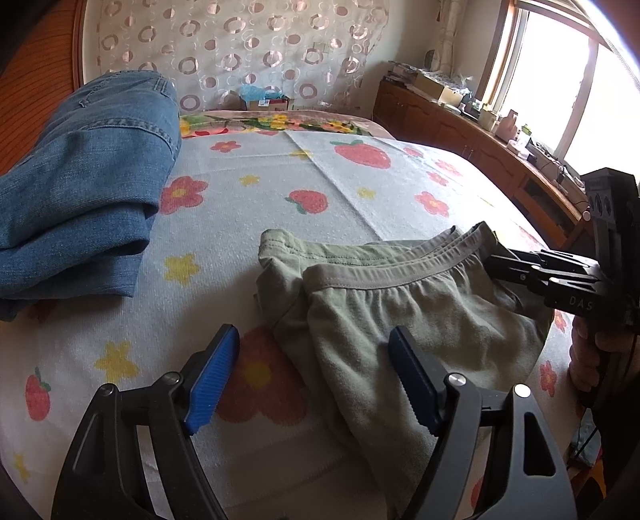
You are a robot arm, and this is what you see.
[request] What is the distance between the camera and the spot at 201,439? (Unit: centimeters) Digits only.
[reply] 8.4
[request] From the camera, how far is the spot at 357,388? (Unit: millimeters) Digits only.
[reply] 93
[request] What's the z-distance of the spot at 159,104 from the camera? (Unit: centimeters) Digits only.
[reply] 11.6
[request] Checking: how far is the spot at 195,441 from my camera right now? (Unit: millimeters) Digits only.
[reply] 83
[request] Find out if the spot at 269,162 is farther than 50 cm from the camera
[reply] no
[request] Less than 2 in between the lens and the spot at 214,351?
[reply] no
